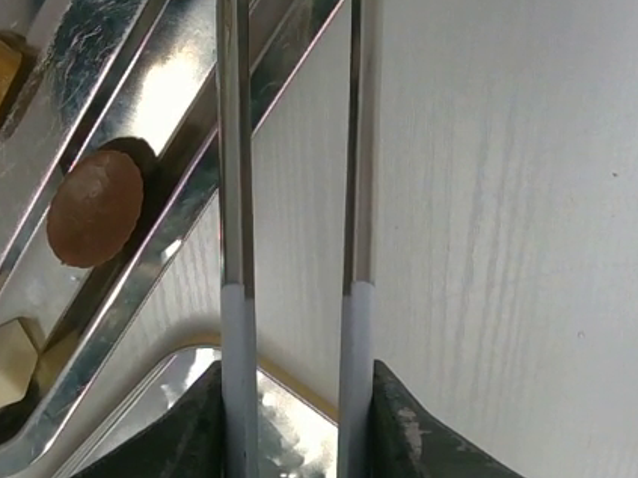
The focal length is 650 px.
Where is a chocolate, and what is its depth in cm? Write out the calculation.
Position in the image: (95, 208)
Opposite edges: (68, 265), (123, 154)
Apparent span = √((123 − 68)² + (265 − 154)²) = 124 px
Real span ≈ 3.6 cm
Depth = focal length × real span ÷ apparent span = 650 × 3.6 ÷ 124 = 18.9 cm
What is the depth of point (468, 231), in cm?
21.4
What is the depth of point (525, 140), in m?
0.20
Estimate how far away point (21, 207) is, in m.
0.20
